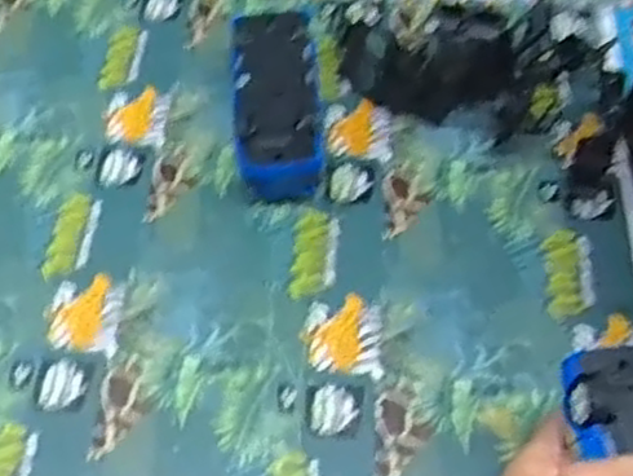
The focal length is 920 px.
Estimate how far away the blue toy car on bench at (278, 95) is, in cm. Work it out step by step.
Edges: (268, 12), (284, 201)
True size ≈ 11.6 cm
Size in the image = √((284 - 268)² + (201 - 12)²) = 190 px
Distance from the camera = focal length · true size / size in the image = 920 · 11.6 / 190 = 56.2 cm
